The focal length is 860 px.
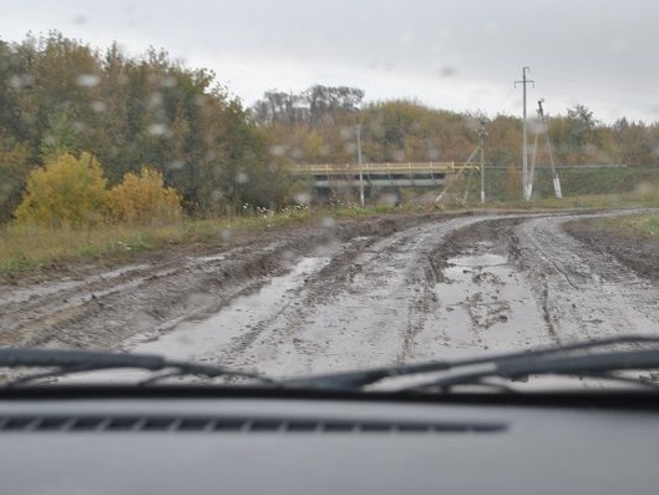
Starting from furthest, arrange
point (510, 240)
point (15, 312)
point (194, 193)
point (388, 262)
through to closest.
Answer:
point (194, 193), point (510, 240), point (388, 262), point (15, 312)

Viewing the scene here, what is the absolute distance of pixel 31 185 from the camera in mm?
35139

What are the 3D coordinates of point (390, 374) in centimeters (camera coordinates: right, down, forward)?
(23, 48, 328)

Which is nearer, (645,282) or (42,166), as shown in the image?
(645,282)

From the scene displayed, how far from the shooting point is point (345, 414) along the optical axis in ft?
9.68

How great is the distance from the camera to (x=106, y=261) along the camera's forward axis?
54.1ft

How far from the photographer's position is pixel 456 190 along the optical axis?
234 ft

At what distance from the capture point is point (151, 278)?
13.4m

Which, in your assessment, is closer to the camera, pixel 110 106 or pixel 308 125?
pixel 110 106

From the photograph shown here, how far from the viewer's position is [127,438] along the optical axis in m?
2.90

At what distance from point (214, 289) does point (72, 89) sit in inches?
1465

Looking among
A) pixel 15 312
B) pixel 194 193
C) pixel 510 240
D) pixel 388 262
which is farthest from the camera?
pixel 194 193

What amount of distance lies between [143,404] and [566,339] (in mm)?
5747

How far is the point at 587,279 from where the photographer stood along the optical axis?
12609 millimetres

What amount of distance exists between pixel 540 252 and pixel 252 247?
622 cm

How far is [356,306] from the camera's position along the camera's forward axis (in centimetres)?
1068

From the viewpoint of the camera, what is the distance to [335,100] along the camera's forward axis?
74904 mm

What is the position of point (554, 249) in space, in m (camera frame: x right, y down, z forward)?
(4.65, 0.05, 17.62)

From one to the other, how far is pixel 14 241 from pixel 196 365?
18848 millimetres

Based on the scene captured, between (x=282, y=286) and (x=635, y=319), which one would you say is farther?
(x=282, y=286)

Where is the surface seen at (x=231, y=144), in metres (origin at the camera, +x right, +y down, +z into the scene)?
(-5.22, -5.49, 46.15)

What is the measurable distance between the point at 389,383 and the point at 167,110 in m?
43.1

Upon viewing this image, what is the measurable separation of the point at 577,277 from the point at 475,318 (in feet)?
13.1
